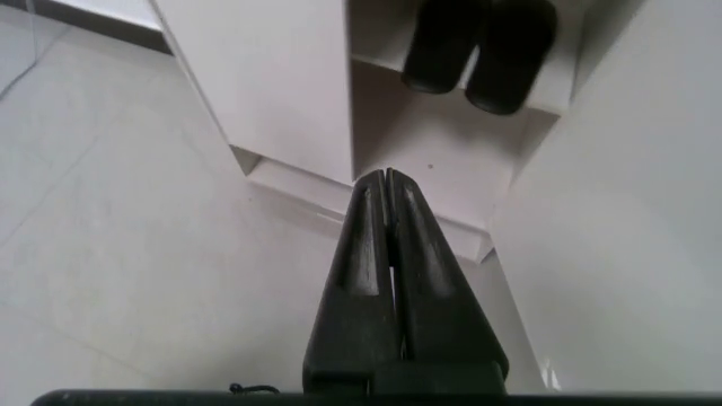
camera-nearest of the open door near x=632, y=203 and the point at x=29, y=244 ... the open door near x=632, y=203
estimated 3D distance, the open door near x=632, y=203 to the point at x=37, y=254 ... 112.6cm
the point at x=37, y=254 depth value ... 85.6cm
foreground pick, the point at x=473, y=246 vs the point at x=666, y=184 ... the point at x=666, y=184
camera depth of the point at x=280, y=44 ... 48.8cm
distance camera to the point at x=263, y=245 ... 85.2cm
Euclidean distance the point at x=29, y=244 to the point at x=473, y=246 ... 102.3cm
